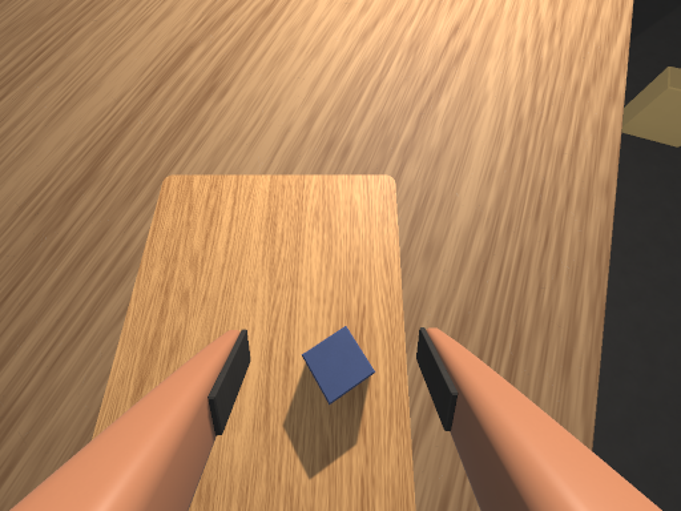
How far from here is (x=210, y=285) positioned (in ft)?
0.832

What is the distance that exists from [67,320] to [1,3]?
1.643 ft

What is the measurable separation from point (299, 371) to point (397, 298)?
99 mm

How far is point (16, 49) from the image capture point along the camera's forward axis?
1.214 feet

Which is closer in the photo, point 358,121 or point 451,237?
point 451,237

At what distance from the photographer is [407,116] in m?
0.318

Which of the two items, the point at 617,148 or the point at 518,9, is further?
the point at 518,9

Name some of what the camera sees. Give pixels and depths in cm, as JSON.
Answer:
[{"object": "cube", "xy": [338, 365], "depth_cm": 19.4}]

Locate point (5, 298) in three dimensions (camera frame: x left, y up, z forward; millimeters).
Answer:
(293, -38, 253)

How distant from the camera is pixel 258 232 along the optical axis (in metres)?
0.271

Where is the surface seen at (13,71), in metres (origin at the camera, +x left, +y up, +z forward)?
(0.402, 0.227, 0.356)

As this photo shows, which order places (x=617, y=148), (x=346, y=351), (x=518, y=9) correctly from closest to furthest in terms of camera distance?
(x=346, y=351)
(x=617, y=148)
(x=518, y=9)

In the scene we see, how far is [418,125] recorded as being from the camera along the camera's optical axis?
12.34 inches

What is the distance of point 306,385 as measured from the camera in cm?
22.4

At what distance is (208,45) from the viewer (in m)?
0.366

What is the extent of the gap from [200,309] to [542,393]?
11.00 inches

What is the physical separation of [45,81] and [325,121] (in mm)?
345

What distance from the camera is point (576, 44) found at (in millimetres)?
354
